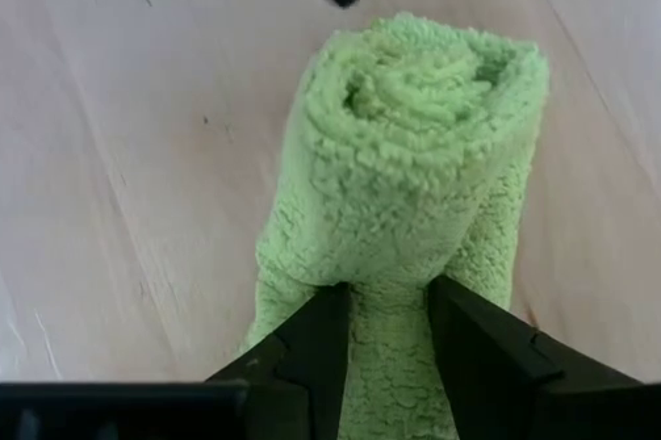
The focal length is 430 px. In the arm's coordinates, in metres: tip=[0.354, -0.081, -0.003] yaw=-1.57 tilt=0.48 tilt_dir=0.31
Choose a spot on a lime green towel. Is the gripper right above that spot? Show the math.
Lime green towel: pixel (405, 183)
Going straight down, the gripper lands at: (382, 300)
Error right in the picture: about 0.007 m
Error up in the picture: about 0.024 m
Picture right, in the arm's axes = (cos(yaw), sin(yaw)) = (cos(-1.57), sin(-1.57)) = (0.001, -1.000)
Picture up, in the arm's axes = (-sin(yaw), cos(yaw)) = (1.000, 0.001)
Move = error right * picture right + error up * picture up = 0.007 * (0.001, -1.000) + 0.024 * (1.000, 0.001) = (0.024, -0.007) m
Target = tip + move = (0.354, -0.081) + (0.024, -0.007) = (0.378, -0.088) m
Distance to move = sqrt(0.024^2 + (-0.007)^2) = 0.025 m
Lined up (within 0.02 m)? 0.025 >= 0.02, so no
